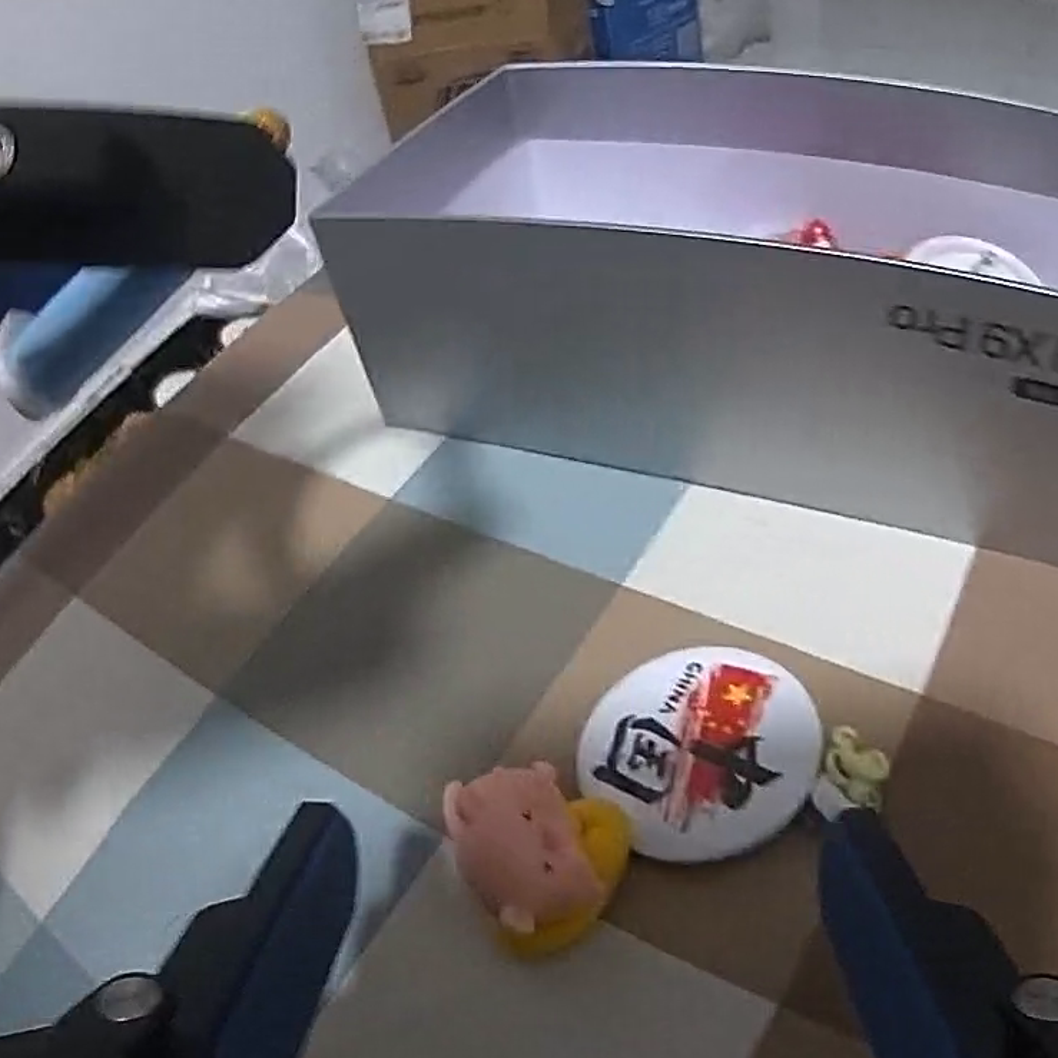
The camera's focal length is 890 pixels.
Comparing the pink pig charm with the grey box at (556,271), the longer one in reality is the grey box.
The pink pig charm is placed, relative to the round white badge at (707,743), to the left in this shot.
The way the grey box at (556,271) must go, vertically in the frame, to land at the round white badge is down.
